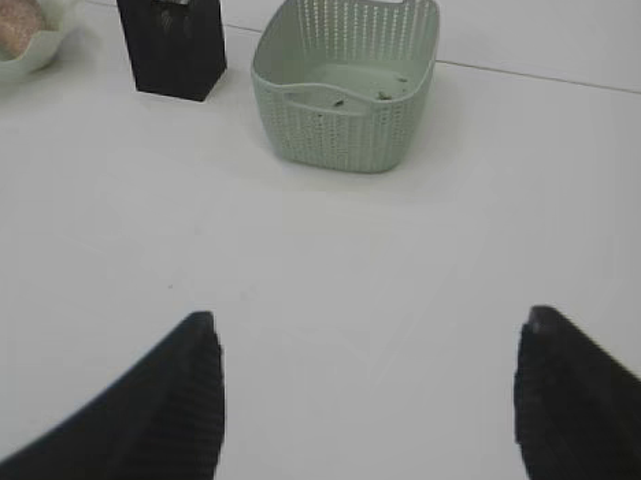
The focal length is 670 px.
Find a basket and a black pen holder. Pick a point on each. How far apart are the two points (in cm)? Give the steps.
Basket: at (344, 63), depth ≈ 74.5 cm
Black pen holder: at (173, 38), depth ≈ 64.1 cm
Gap across the image ≈ 15.8 cm
Depth gap = 74.5 − 64.1 = 10.4 cm
Total distance = √(gap across the image² + depth gap²) = √(15.8² + 10.4²) = 18.9 cm
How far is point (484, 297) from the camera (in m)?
0.510
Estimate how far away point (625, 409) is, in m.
0.083
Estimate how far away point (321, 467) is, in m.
0.407
